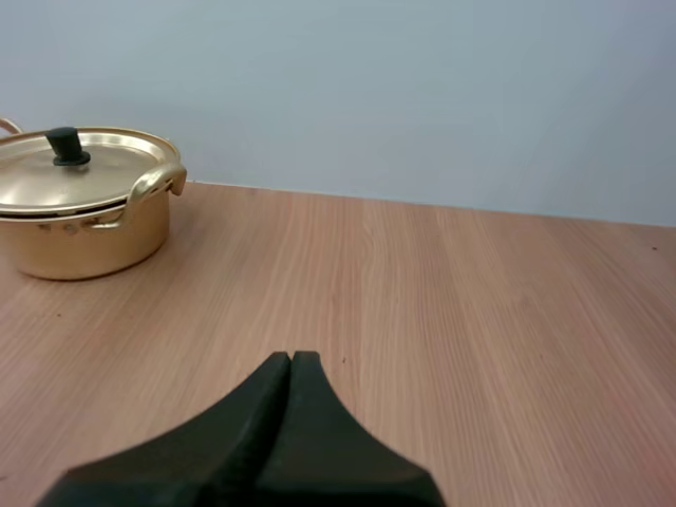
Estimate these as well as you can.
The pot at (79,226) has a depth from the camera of 11 inches.
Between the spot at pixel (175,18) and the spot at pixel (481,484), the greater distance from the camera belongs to the spot at pixel (175,18).
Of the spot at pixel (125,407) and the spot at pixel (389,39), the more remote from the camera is the spot at pixel (389,39).
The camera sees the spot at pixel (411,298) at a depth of 14 inches.
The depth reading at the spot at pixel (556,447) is 10 inches.
